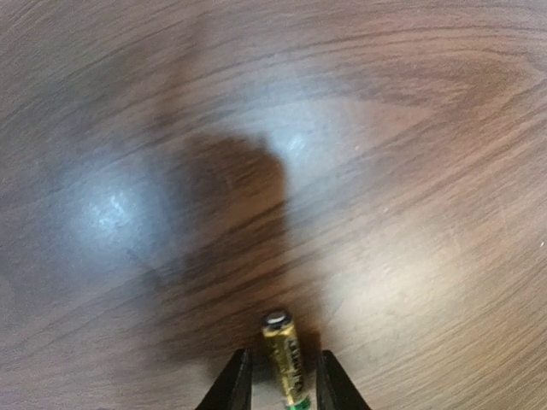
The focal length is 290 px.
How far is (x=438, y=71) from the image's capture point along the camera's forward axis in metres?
0.083

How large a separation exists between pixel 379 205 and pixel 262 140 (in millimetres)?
42

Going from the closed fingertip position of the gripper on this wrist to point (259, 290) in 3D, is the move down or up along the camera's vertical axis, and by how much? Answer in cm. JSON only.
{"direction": "up", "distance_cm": 2.8}

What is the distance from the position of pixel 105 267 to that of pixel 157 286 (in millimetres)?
21

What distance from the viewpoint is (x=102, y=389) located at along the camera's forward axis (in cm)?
9.5

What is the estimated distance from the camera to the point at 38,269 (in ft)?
0.280

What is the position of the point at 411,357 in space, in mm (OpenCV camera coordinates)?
(54, 59, 100)

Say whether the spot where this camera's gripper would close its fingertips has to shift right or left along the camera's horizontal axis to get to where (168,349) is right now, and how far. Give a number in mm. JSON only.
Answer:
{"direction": "left", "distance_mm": 43}

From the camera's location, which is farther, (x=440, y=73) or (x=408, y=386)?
(x=408, y=386)

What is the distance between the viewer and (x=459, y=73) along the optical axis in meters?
0.084

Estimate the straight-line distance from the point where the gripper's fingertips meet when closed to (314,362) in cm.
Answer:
1.2

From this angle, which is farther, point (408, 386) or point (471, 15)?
point (408, 386)

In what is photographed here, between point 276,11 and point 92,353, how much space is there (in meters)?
0.145

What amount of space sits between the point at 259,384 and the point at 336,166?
0.085m

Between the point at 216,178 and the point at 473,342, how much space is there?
129 mm

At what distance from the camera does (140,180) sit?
0.273 ft

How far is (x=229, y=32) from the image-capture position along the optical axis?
0.078 metres

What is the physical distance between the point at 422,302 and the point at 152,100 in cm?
11.8

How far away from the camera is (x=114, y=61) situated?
76 mm

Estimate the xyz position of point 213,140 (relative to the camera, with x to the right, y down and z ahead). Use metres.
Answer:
(-0.020, -0.022, 0.083)

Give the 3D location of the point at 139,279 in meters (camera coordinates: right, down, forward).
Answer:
(-0.048, 0.022, 0.088)

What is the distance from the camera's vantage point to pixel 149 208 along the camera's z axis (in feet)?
0.278

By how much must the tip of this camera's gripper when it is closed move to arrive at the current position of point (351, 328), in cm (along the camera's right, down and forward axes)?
(2.4, -1.2, 0.3)

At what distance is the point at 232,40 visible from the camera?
7.8cm
